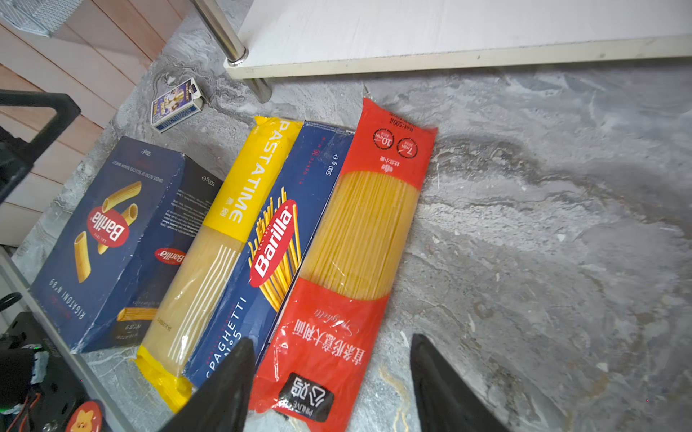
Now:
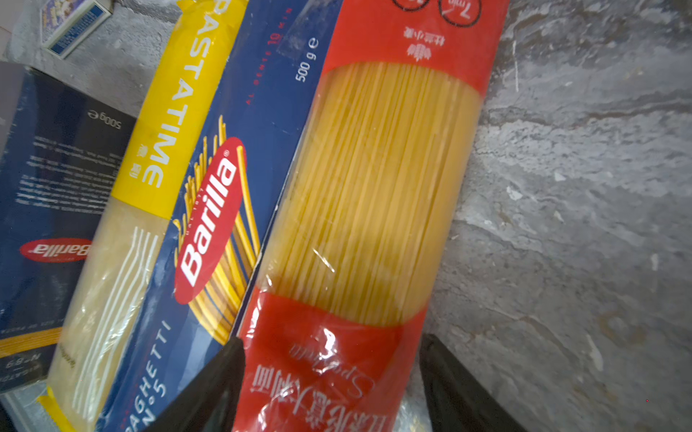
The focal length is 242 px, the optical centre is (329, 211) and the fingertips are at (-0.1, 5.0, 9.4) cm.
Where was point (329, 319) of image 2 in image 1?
[336, 296]
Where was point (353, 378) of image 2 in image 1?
[347, 326]
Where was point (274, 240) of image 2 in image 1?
[309, 254]
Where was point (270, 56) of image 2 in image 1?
[313, 160]
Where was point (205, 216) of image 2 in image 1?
[272, 240]
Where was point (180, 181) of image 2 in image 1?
[253, 220]
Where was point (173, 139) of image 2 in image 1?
[250, 196]
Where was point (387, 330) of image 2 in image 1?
[367, 302]
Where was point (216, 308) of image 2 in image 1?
[275, 289]
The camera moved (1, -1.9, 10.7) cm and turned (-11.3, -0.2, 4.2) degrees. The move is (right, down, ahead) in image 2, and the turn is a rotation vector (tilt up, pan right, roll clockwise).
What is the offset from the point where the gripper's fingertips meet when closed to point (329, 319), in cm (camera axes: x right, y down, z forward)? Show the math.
Match in image 1: (336, 296)
Lens distortion: small
With the camera's turn undone = (336, 296) rotated by (11.3, 0.2, -4.2) degrees = (341, 245)
Parallax in y = 245 − 319 = -74 px
Pixels from centre = 245 − 211 = 34 px
Depth = (focal length × move down − pixels from centre × move ahead) ÷ parallax = (242 × (-1.9) − 34 × 10.7) ÷ (-74) = (-459.8 − 363.8) ÷ (-74) = -823.6 ÷ (-74) = 11.1 cm
Right of the camera ≈ 0.0 cm
Down from the camera ≈ 4.6 cm
From the fingertips = (right, down, depth) − fingertips = (0.0, 4.6, 11.1) − (-0.1, 5.0, 9.4) = (0.1, -0.4, 1.7) cm
If I closed now, would that point be between the fingertips? no
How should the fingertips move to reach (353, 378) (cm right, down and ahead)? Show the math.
Match in image 1: (347, 326)
Lens distortion: small
With the camera's turn undone = (347, 326) rotated by (11.3, 0.2, -4.2) degrees = (353, 270)
Parallax in y = 270 − 378 = -108 px
Pixels from centre = 270 − 211 = 59 px
Depth = (focal length × move down − pixels from centre × move ahead) ÷ parallax = (242 × (-1.9) − 59 × 10.7) ÷ (-108) = (-459.8 − 631.3) ÷ (-108) = -1091.1 ÷ (-108) = 10.1 cm
Right of the camera ≈ 1.0 cm
Down from the camera ≈ 6.6 cm
From the fingertips = (right, down, depth) − fingertips = (1.0, 6.6, 10.1) − (-0.1, 5.0, 9.4) = (1.1, 1.6, 0.7) cm
If I closed now, would that point be between the fingertips? maybe
